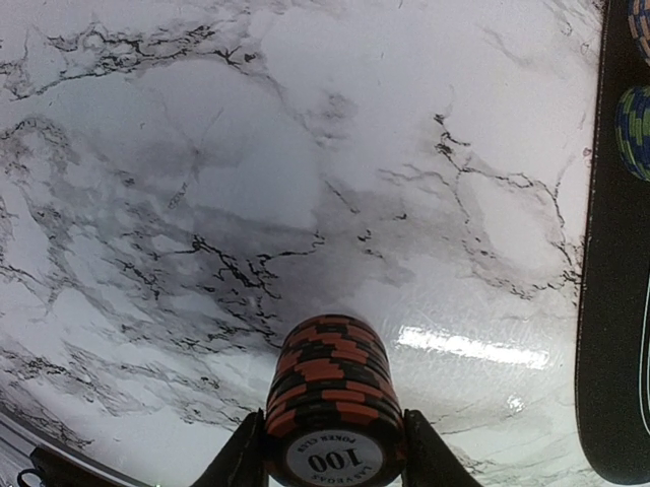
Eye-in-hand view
From the look of it, point x=607, y=417 is 0.134 meters from the camera.
Point x=109, y=409 is farther from the camera than point x=520, y=265 by 0.024 meters.
Ranking point x=377, y=300 and point x=327, y=50 by depth, the farther comes out as point x=377, y=300.
The distance from the camera to point x=450, y=343 is 0.123 meters.
The vector from point x=520, y=265 to point x=109, y=409 has a length of 0.202 meters.
The segment joining point x=607, y=417 and point x=450, y=343 has a length of 0.125 meters.
The camera sees point x=551, y=319 at a depth of 0.120 meters.
